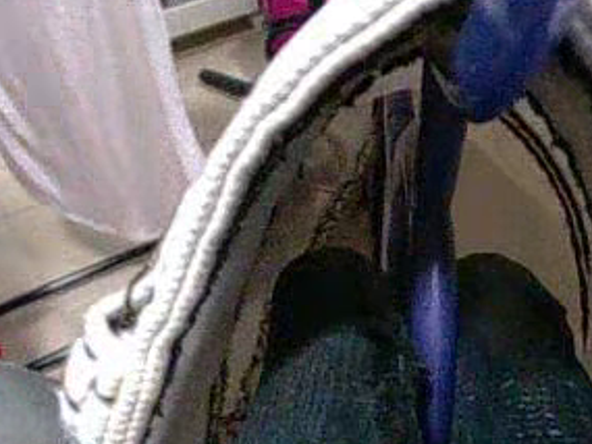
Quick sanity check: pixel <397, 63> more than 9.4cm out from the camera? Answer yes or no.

no

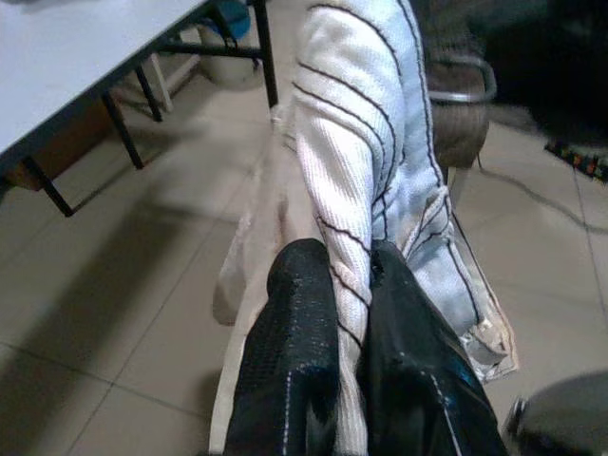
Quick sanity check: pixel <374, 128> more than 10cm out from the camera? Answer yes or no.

no

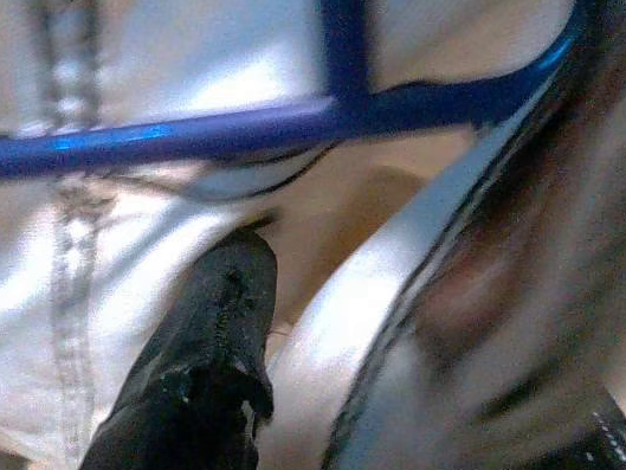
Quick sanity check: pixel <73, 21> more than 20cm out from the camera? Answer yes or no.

no

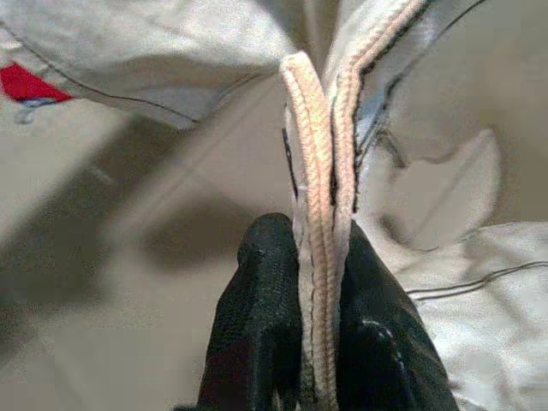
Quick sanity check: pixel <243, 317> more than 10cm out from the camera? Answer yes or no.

no

